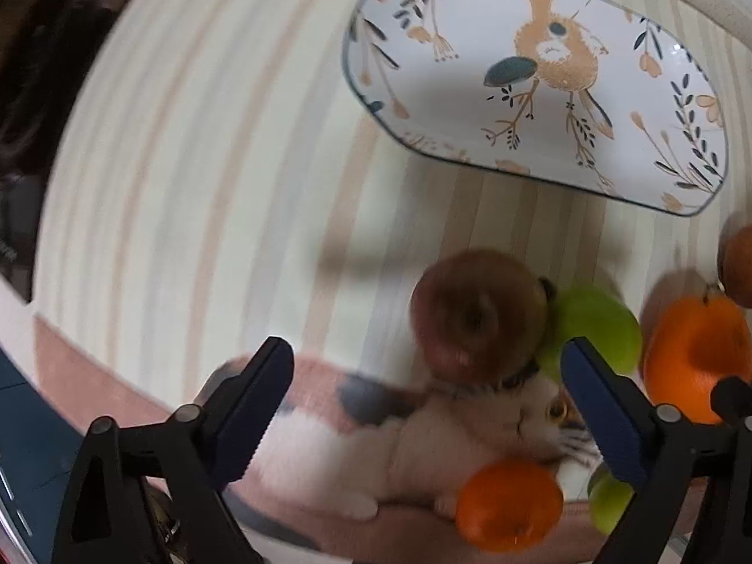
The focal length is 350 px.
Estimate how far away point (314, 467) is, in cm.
17.3
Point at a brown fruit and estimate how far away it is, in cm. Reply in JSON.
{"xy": [478, 307], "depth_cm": 14.2}
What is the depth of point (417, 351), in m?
0.183
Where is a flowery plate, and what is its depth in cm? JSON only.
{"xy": [481, 65], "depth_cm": 19.2}
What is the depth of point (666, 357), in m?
0.153
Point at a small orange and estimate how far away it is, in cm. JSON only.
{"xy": [509, 502], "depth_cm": 14.8}
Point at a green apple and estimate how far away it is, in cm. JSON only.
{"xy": [589, 312], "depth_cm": 15.6}
